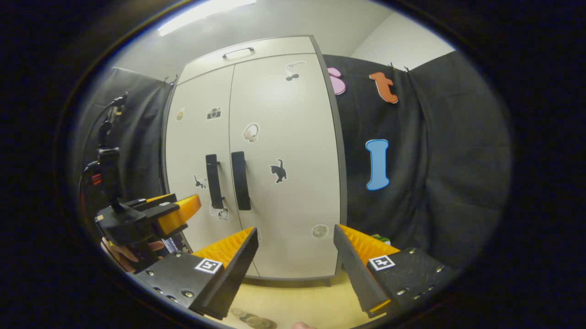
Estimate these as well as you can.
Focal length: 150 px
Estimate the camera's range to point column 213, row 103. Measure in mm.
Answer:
329 mm.
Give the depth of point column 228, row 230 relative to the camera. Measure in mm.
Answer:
351 mm.
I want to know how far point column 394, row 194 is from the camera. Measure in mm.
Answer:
669 mm.
